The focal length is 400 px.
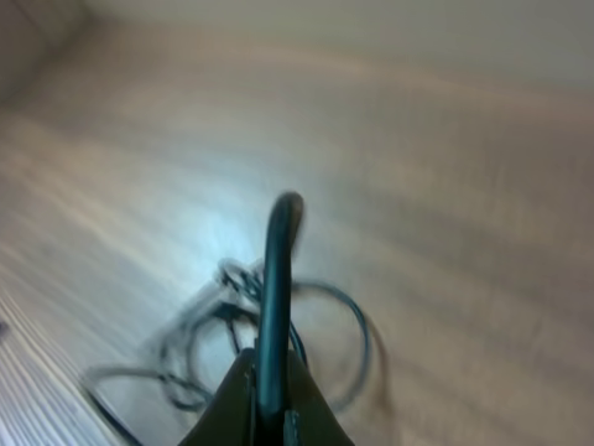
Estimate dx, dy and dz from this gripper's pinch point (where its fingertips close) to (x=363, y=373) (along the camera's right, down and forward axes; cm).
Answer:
(6.1, 9.2, 24.6)

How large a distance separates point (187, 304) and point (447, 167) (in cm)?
30.4

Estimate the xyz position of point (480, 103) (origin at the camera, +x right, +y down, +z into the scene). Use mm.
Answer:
(201, -132, 452)

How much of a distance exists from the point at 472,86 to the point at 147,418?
488 millimetres

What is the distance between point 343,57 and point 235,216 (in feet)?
0.883

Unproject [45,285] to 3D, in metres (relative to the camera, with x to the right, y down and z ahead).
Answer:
(-0.311, 0.077, 0.474)

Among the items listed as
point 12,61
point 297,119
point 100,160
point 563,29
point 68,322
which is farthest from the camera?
point 12,61

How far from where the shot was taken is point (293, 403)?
66 millimetres

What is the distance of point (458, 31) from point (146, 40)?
0.535 metres

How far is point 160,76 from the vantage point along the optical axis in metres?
0.640

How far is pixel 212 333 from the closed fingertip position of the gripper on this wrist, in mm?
315

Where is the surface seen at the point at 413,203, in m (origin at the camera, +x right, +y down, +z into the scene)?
(0.116, -0.019, 0.409)

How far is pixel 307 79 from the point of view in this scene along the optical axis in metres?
0.544

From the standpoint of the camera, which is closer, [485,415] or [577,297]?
[485,415]

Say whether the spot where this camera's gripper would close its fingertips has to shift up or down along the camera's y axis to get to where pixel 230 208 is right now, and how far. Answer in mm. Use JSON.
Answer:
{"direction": "up", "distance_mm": 51}

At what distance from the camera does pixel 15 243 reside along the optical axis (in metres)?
0.527

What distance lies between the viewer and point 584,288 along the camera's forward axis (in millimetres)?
335

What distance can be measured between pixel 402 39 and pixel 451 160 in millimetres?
169

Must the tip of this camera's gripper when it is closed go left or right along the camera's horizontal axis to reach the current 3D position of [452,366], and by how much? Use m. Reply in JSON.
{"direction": "right", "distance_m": 0.130}

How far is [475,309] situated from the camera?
1.136ft

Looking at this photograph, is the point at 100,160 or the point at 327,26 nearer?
the point at 327,26

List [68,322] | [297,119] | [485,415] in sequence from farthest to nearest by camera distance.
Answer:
[297,119] > [68,322] > [485,415]

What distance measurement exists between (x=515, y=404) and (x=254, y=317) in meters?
0.224

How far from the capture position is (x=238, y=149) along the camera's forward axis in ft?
1.673

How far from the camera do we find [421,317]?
353 mm

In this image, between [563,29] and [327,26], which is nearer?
[563,29]

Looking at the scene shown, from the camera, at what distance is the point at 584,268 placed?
0.342 metres
